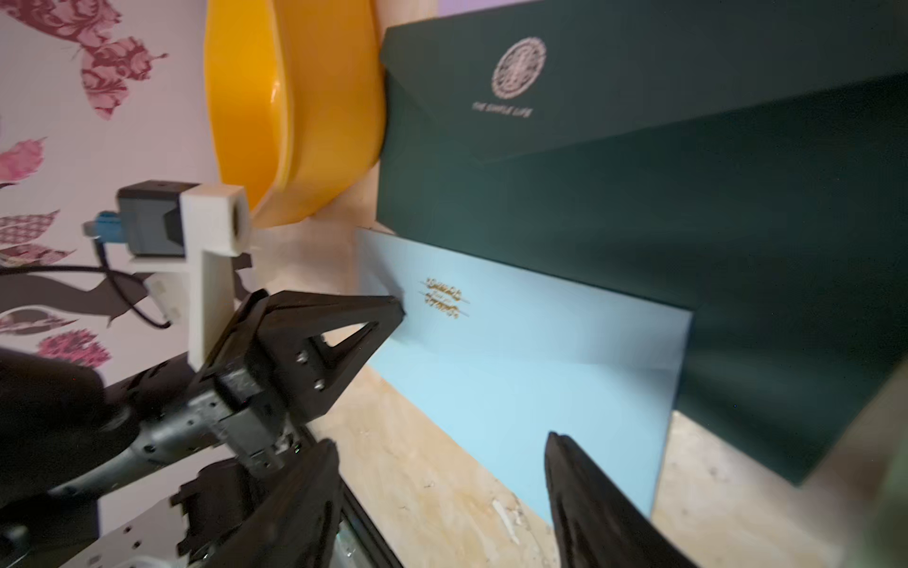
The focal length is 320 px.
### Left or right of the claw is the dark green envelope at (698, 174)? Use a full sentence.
Horizontally, the dark green envelope at (698, 174) is offset from the gripper to the right.

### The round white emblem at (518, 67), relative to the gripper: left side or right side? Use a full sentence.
From the hand's current position, the round white emblem at (518, 67) is to the right.

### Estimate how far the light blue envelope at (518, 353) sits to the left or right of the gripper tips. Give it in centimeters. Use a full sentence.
Seen from the wrist camera, the light blue envelope at (518, 353) is offset from the fingertips by 3.4 cm right.

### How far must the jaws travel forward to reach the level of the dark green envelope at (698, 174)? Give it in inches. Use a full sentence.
Projected onto the approach axis, the distance from the fingertips to the dark green envelope at (698, 174) comes to 1.2 in.

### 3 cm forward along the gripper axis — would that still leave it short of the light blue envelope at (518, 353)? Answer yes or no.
yes

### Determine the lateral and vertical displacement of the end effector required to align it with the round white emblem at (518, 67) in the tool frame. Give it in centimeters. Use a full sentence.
The alignment correction needed for the round white emblem at (518, 67) in gripper coordinates is 2.8 cm right and 9.9 cm up.

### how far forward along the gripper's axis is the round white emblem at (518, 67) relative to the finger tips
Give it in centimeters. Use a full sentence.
The approach depth from the fingertips to the round white emblem at (518, 67) is about 8.1 cm.

